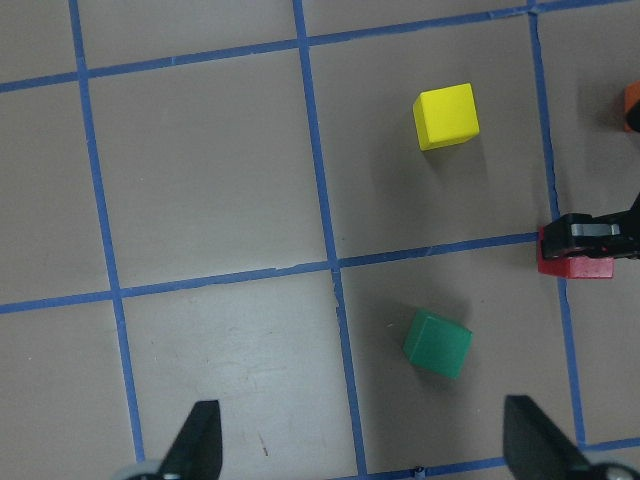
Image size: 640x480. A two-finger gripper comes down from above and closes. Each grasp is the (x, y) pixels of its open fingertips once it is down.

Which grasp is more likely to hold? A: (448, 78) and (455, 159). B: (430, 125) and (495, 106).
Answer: A

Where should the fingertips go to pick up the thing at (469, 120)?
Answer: [[431, 85], [448, 156]]

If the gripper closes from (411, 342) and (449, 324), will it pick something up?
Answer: No

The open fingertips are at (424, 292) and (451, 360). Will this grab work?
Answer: No

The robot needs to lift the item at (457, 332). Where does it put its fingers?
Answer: [[419, 368], [445, 308]]

